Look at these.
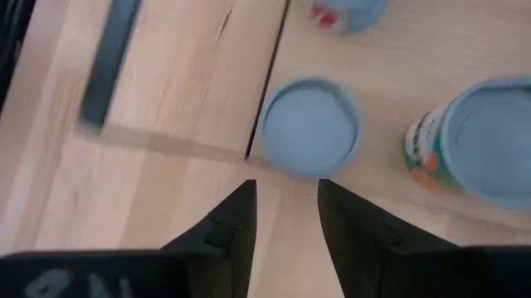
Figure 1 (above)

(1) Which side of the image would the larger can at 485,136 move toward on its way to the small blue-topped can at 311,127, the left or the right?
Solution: Left.
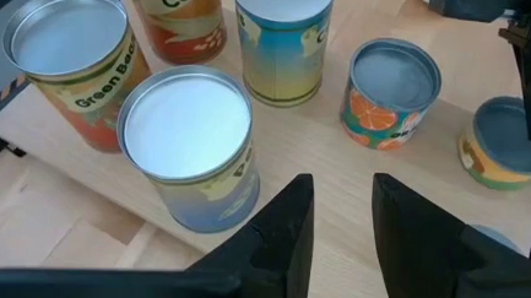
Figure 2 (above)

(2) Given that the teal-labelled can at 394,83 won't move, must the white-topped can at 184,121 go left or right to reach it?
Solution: Right.
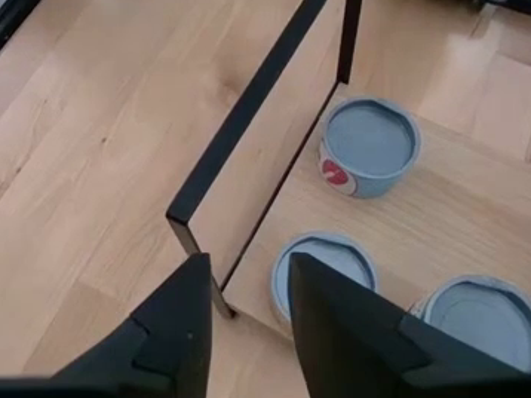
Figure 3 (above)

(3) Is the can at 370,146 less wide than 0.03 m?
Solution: No.
